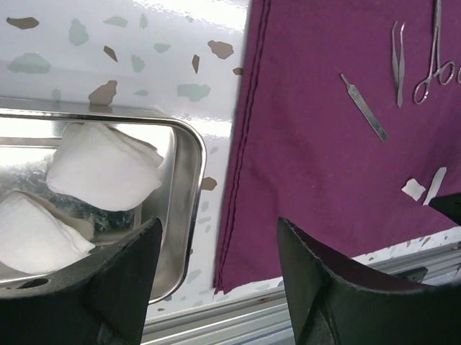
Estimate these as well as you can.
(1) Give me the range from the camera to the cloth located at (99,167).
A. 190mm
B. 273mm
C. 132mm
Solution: A.
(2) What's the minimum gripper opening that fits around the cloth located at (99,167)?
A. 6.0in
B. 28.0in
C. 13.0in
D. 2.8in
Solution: D.
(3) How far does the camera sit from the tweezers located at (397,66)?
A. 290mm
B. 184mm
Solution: A.
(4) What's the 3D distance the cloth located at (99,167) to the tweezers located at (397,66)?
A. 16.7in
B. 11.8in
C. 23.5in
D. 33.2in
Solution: B.
